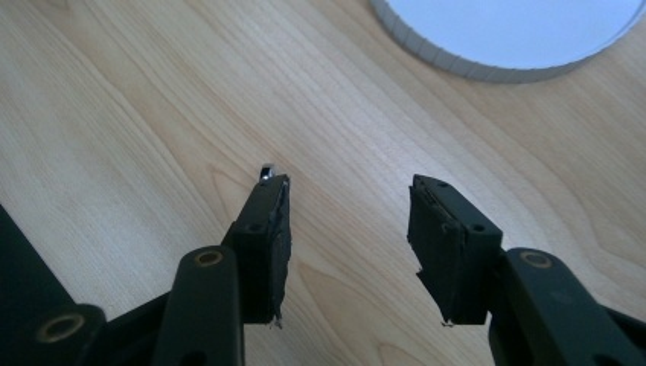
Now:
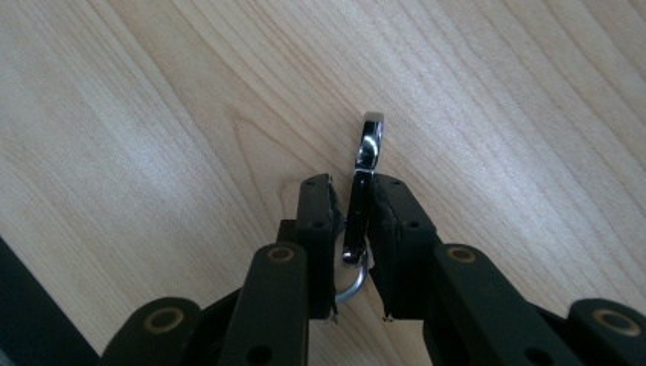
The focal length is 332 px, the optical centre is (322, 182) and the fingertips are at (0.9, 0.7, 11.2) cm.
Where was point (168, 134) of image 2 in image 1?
[170, 185]
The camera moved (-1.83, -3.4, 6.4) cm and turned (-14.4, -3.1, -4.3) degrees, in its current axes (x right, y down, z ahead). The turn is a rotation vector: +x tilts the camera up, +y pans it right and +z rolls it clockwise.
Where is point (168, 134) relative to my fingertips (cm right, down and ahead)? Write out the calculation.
Match in image 1: (170, 185)
Lens distortion: small
With the camera's turn undone = (170, 185) rotated by (14.4, 3.1, 4.3) degrees = (190, 90)
Disparity in y = 90 - 134 = -44 px
Pixels from centre = 90 - 182 = -92 px
Depth = (focal length * move down - pixels from centre * move ahead) / disparity = (332 * (-3.4) - (-92) * 6.4) / (-44) = (-1128.8 - (-588.8)) / (-44) = -540 / (-44) = 12.3 cm
Right of the camera = (x - centre x) * depth / focal length = (168 - 322) * 12.3 / 332 = -5.7 cm
Down from the camera = (y - centre y) * depth / focal length = (134 - 182) * 12.3 / 332 = -1.8 cm
Offset = (right, down, depth) - fingertips = (-5.7, -1.8, 12.3) - (0.9, 0.7, 11.2) = (-6.6, -2.5, 1.1) cm
Would closing now pinch that exact spot? no
